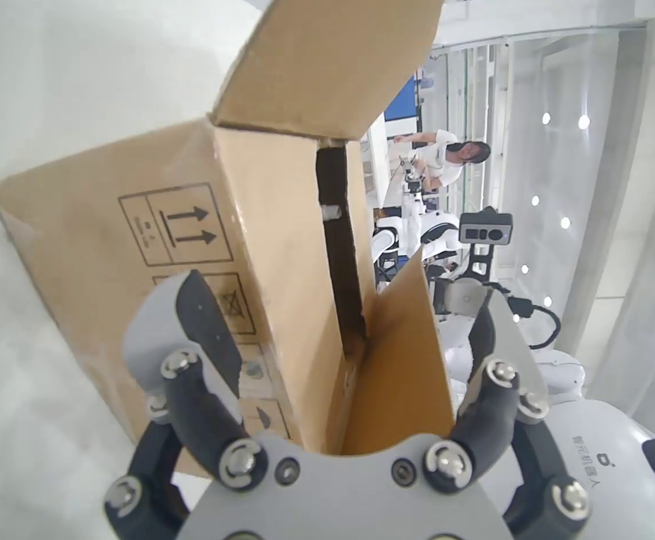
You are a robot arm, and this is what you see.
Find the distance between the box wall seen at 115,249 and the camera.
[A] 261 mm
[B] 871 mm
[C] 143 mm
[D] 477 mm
C

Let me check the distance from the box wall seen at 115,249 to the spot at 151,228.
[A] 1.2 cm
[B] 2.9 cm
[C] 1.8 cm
B

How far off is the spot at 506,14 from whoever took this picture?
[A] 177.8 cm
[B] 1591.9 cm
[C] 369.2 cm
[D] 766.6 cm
C

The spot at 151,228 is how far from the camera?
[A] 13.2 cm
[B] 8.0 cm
A

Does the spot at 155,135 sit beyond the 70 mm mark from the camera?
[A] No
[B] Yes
B

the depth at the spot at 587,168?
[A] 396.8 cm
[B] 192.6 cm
A

